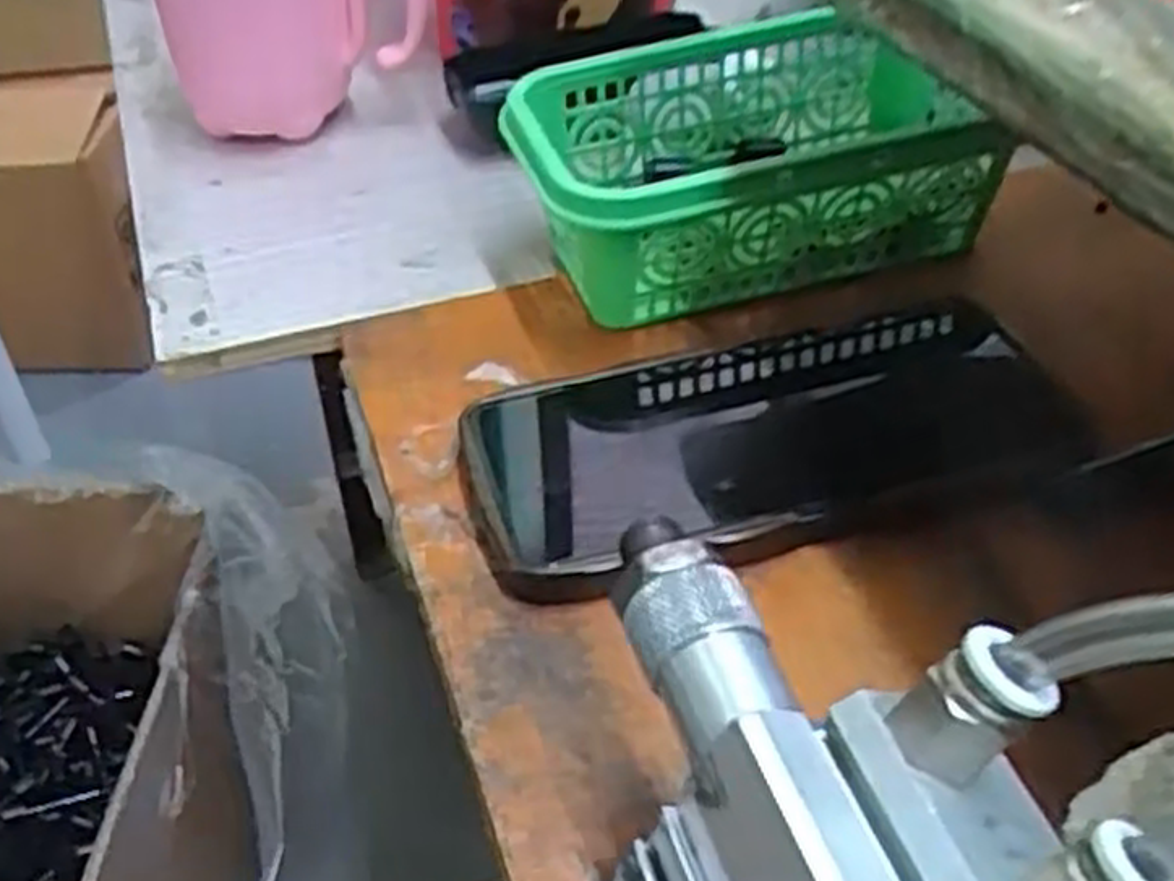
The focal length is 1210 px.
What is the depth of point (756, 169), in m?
0.378
